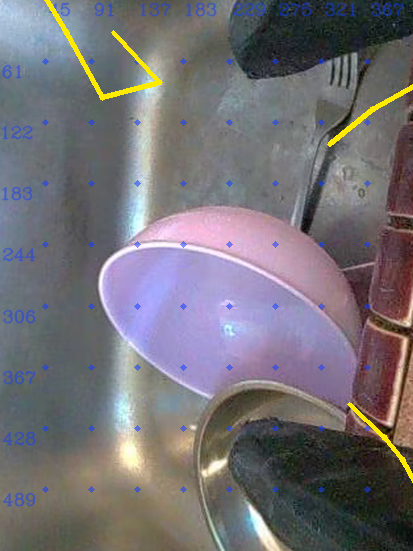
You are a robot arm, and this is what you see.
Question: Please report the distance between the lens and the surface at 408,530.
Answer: 6.1 cm

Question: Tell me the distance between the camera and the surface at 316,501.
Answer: 6.8 cm

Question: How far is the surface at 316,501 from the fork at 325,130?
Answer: 26.4 cm

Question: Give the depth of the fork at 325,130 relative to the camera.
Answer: 30.1 cm

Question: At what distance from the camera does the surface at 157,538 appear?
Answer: 36.8 cm

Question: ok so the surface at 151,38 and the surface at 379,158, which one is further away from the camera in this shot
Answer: The surface at 151,38

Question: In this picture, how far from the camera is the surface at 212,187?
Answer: 37.9 cm

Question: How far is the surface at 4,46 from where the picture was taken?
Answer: 33.9 cm

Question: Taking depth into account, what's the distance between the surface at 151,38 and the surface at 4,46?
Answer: 10.0 cm

